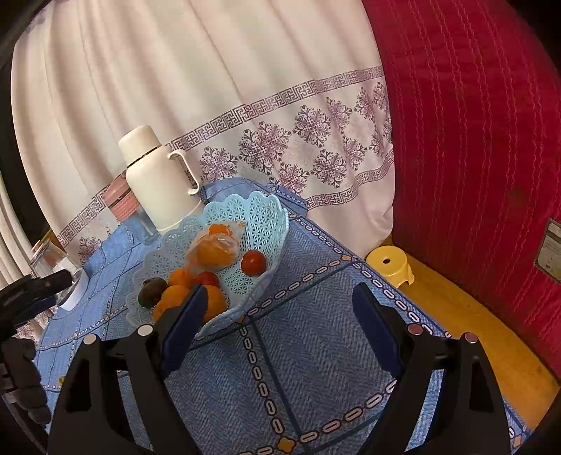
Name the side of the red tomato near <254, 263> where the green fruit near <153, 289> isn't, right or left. Right.
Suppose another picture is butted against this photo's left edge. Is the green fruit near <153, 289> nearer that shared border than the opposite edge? Yes.
